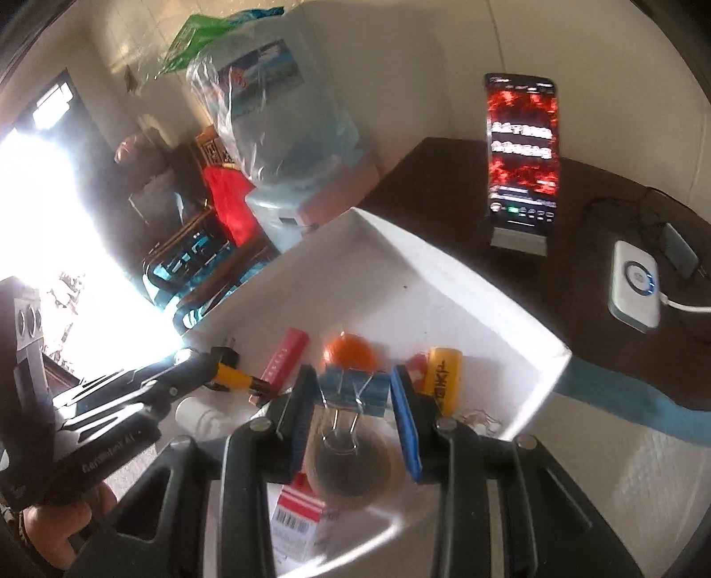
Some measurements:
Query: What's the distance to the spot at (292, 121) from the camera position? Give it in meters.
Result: 0.437
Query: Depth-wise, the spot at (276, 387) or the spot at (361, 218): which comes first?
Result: spot at (276, 387)
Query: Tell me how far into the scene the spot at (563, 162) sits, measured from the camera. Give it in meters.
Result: 0.297
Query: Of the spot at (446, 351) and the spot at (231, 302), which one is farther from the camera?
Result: spot at (231, 302)
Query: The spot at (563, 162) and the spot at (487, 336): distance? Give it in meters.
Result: 0.350
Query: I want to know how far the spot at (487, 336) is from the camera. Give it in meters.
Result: 0.196
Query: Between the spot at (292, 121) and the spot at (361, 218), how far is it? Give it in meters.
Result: 0.327
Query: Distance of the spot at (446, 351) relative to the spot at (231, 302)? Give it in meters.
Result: 0.214
